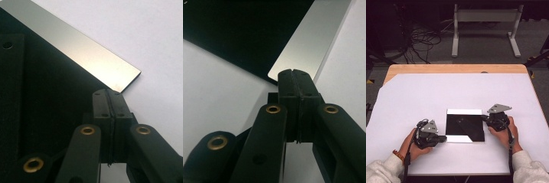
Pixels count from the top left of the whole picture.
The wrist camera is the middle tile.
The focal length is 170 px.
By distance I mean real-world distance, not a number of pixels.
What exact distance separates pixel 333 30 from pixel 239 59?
83 mm

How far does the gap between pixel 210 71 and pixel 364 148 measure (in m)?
0.10

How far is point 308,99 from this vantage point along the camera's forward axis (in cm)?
7.8

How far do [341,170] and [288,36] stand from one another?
0.347ft

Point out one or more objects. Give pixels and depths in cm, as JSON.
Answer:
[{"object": "black panel", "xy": [235, 30], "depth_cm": 12.9}]

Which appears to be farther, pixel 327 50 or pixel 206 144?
pixel 327 50

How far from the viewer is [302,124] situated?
3.19 inches

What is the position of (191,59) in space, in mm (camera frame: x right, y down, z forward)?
(-57, -22, 116)

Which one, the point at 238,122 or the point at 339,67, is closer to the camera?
the point at 238,122

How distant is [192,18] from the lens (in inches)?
5.16

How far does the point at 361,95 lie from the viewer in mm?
115

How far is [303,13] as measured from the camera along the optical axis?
0.472ft

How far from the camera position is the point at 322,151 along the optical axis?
0.237 ft

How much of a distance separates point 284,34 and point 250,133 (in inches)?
3.74

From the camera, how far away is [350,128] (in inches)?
2.40

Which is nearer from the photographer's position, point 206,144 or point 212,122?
point 206,144

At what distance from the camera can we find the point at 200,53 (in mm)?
119

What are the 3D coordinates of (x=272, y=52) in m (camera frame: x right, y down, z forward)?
(-0.001, -0.029, 0.124)
